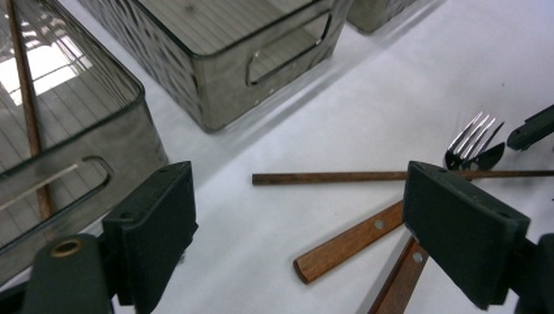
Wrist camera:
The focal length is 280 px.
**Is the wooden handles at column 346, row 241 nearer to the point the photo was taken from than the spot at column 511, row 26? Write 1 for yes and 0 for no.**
1

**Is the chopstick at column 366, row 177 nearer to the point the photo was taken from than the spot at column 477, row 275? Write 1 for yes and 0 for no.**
0

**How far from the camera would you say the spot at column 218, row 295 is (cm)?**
16.4 cm

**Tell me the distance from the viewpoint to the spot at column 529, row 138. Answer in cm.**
20.5 cm

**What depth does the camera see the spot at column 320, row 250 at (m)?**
0.175 m

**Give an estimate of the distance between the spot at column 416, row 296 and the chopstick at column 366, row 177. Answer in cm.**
8.2 cm

